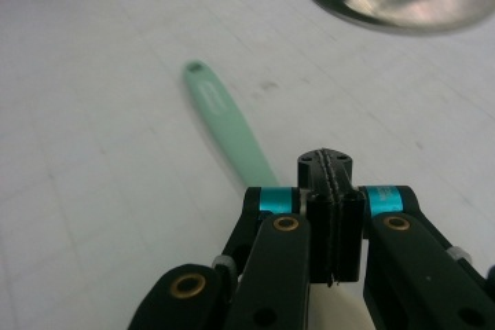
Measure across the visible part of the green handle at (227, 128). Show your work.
Physical span ≈ 1.7 cm
Edge pixels: (215, 136), (244, 118)
Span in the image = sqrt((244 - 215)^2 + (136 - 118)^2) = 34 px
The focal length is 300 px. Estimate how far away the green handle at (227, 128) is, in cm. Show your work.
Depth = focal length * physical span / span in the image = 300 * 1.7 / 34 = 15.0 cm
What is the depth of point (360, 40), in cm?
18.0
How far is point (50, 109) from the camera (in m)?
0.15
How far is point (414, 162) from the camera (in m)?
0.13
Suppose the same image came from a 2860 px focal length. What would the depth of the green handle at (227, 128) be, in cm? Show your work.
Depth = focal length * physical span / span in the image = 2860 * 1.7 / 34 = 143.0 cm
